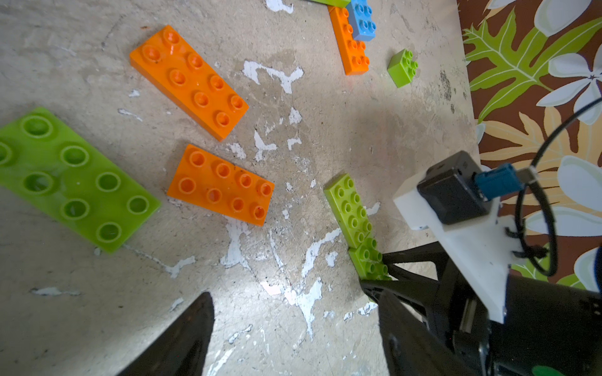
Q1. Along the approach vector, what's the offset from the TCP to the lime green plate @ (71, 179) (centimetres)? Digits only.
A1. 2.5

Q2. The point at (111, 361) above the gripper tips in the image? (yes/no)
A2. no

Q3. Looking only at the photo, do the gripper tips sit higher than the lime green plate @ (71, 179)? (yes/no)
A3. no

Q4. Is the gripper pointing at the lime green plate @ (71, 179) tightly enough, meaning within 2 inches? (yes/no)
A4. no

